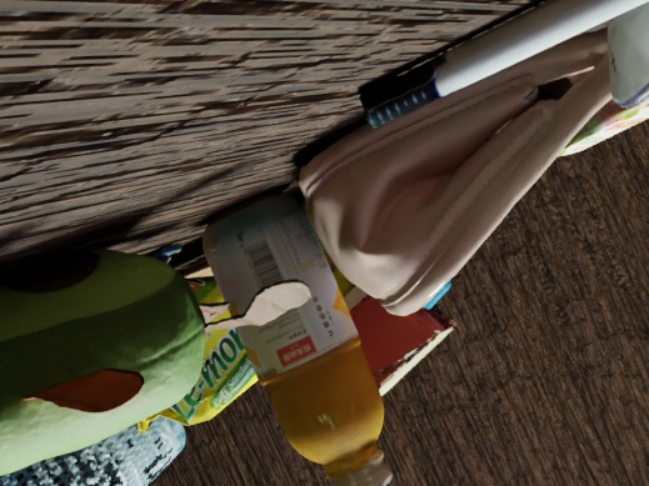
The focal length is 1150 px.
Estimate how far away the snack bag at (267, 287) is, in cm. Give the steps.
Edges: (137, 428), (348, 305)
True span ≈ 18.0 cm
Span in pixels = √((348 - 137)² + (428 - 305)²) = 244 px
Distance = focal length · true span / span in pixels = 1150 · 18.0 / 244 = 84.8 cm
